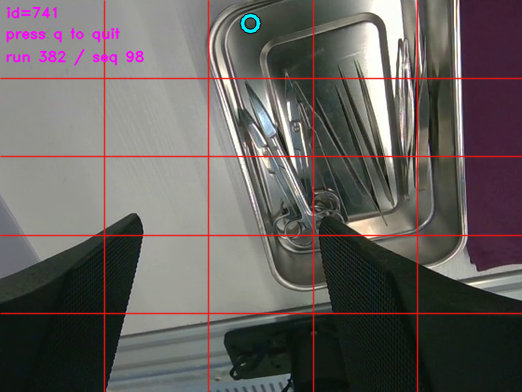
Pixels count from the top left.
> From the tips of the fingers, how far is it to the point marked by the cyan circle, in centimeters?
17.7cm
